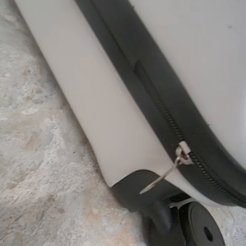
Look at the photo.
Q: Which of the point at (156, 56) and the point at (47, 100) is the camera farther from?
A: the point at (47, 100)
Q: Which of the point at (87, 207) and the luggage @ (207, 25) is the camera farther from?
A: the point at (87, 207)
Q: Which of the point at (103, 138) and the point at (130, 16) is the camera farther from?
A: the point at (103, 138)
